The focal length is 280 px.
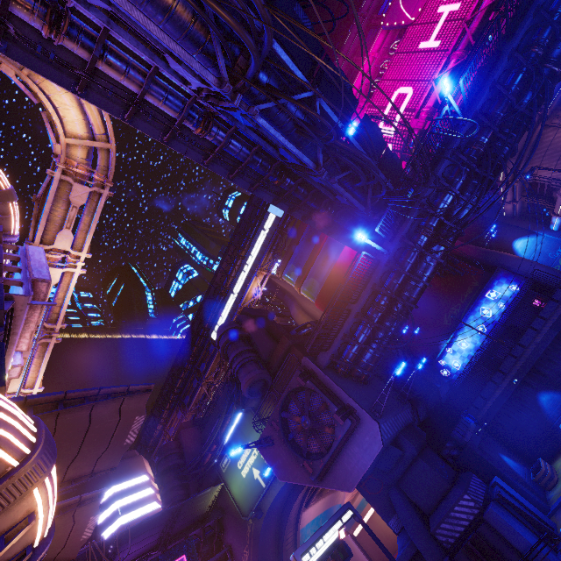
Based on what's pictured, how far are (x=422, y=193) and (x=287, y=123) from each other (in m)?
8.96

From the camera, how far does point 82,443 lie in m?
9.04

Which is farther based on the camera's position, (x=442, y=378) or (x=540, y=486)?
(x=442, y=378)

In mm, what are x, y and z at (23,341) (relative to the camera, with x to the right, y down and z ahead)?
(-10476, 2481, 11422)

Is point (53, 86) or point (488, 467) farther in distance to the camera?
point (488, 467)

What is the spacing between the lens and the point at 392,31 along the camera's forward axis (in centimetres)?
3222

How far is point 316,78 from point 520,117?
10.9m

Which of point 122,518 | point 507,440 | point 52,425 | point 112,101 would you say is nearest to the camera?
point 52,425

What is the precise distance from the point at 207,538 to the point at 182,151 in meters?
31.1

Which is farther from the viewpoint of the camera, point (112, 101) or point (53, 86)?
point (53, 86)

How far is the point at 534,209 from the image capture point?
31328 millimetres

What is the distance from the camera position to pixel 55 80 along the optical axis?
8938mm

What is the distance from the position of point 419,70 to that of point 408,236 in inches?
909

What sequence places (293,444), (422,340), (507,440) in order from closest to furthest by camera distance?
(293,444) < (507,440) < (422,340)

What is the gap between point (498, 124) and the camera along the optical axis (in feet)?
47.9

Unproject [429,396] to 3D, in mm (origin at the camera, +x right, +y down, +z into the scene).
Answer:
(13085, 10229, 24703)

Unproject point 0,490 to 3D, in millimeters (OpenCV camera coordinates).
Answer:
(-3440, 2579, 3445)

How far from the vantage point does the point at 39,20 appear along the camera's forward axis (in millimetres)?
7672

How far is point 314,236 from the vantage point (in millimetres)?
44875

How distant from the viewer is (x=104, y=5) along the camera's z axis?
259 inches

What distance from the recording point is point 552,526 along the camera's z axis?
44.5 ft

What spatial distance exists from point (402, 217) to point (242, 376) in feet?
56.5

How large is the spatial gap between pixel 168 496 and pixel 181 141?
32.1m
